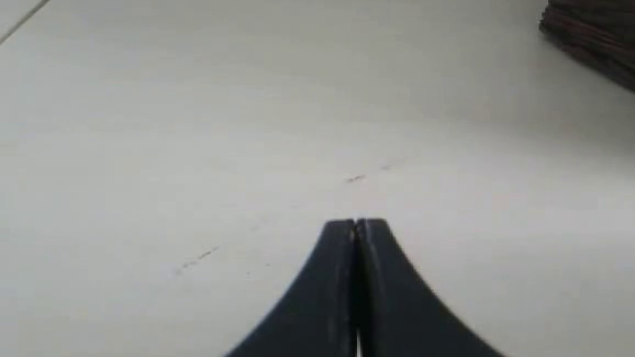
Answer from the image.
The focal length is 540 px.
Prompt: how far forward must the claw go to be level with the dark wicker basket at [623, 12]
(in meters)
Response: roughly 0.360 m

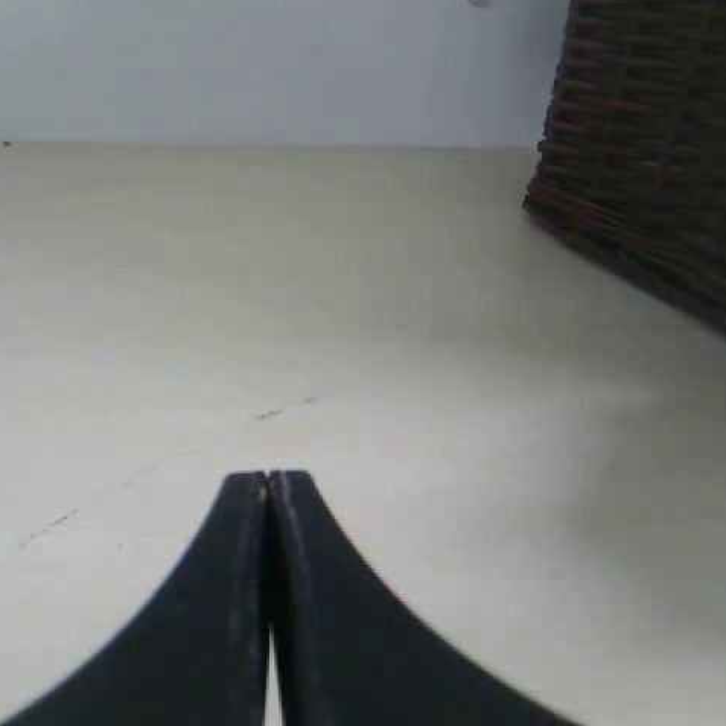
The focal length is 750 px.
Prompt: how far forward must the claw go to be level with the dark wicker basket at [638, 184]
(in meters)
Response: roughly 0.368 m

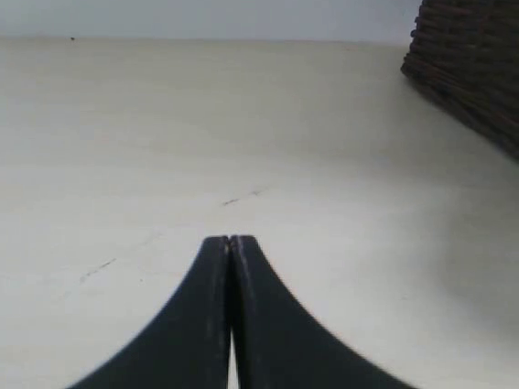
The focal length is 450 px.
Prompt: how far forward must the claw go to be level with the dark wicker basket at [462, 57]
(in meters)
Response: roughly 0.359 m

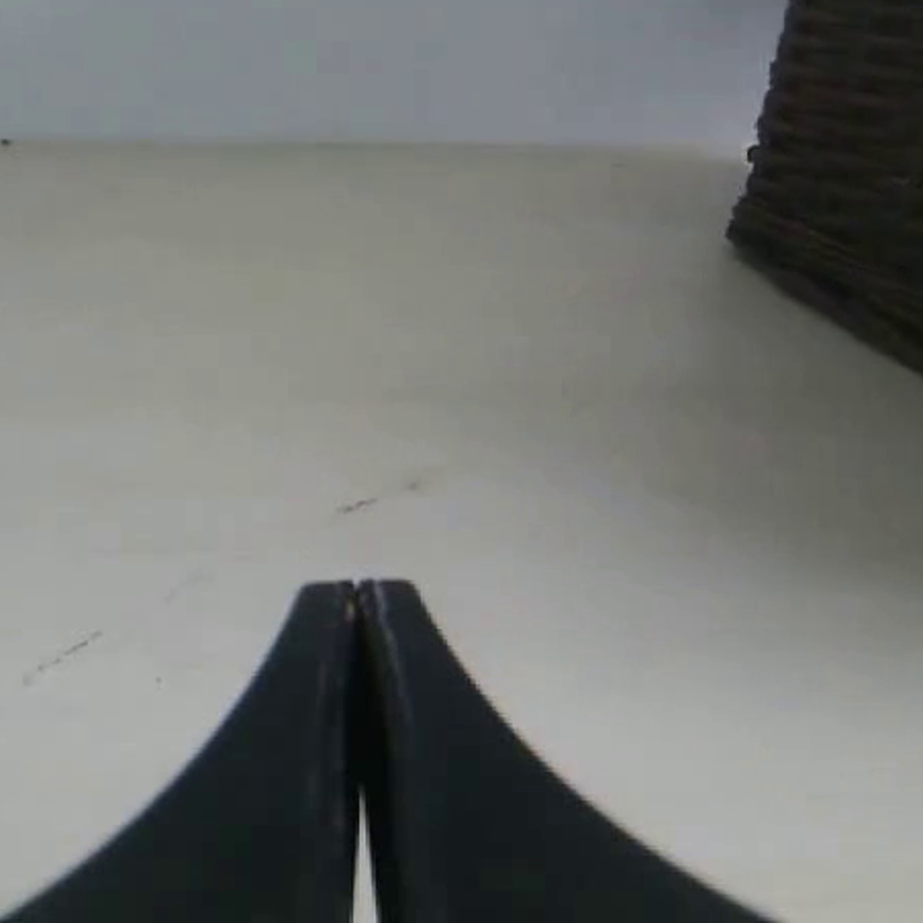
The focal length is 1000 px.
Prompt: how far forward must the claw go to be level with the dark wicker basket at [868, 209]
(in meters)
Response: roughly 0.353 m

